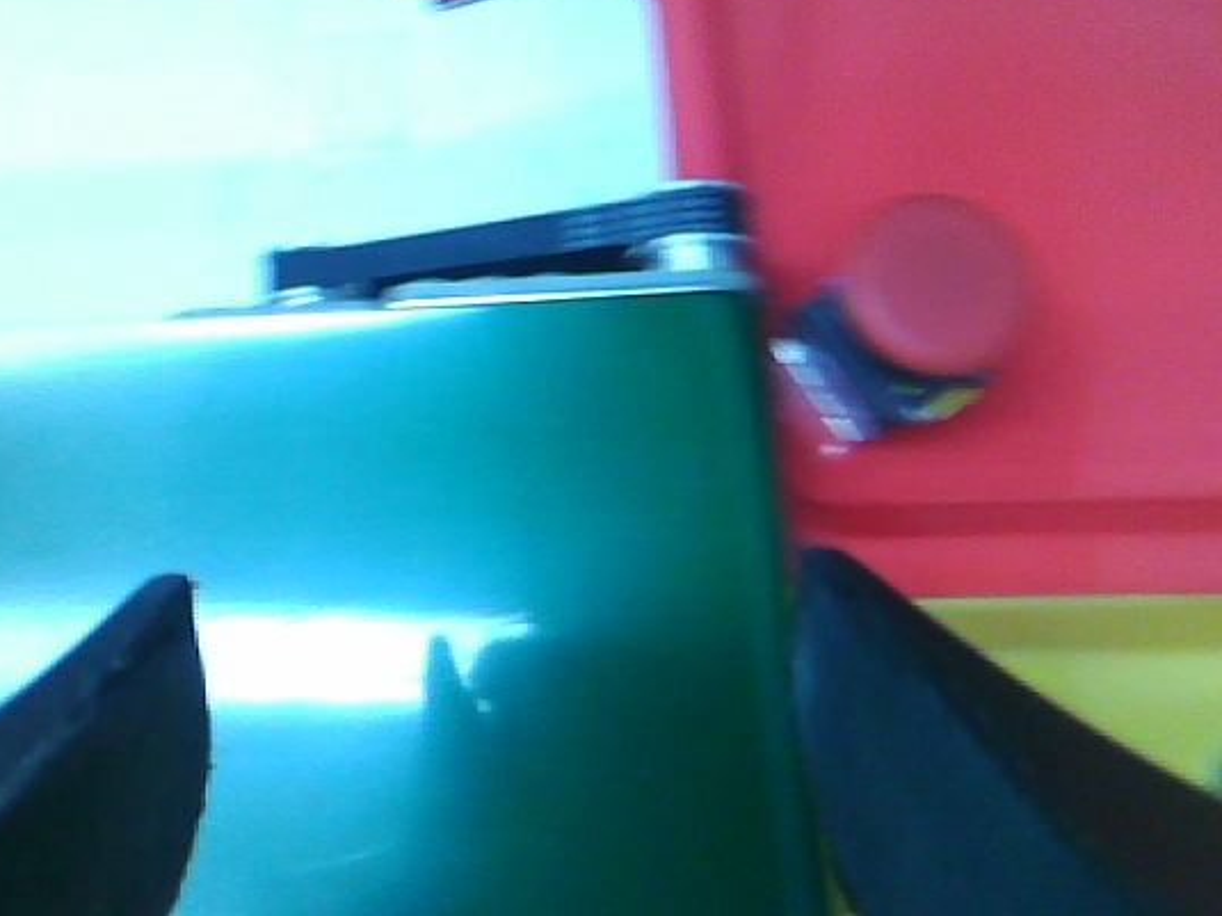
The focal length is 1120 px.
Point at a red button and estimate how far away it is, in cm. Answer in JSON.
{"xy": [935, 293], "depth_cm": 22.8}
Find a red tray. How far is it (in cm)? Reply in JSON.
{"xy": [914, 7], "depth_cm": 32.9}
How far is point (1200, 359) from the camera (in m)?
0.295
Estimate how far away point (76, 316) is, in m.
0.331
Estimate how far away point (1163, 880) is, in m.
0.061
